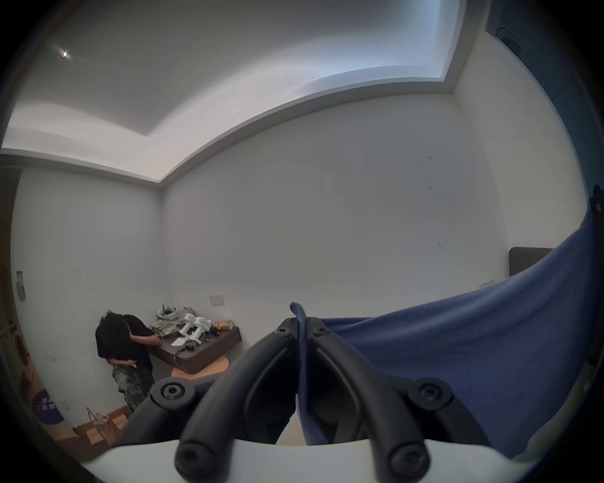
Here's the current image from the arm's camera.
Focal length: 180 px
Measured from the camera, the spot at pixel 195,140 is 137 cm away.
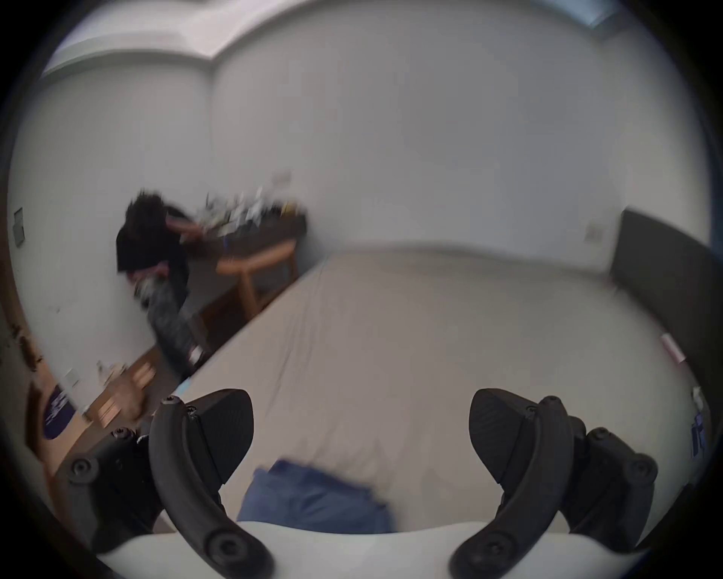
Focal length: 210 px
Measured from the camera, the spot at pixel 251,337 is 63 cm away.
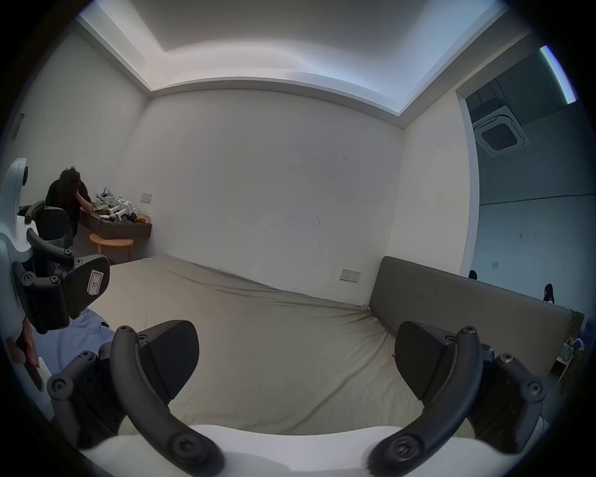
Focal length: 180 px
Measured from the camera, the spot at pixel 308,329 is 90 cm away.
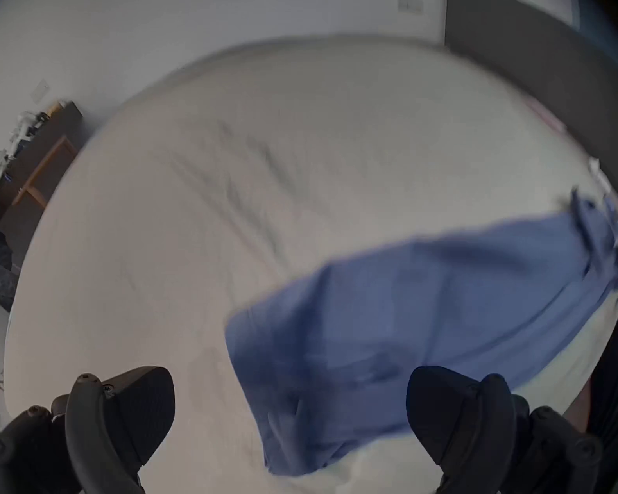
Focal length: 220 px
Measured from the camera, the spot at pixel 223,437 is 12 cm away.
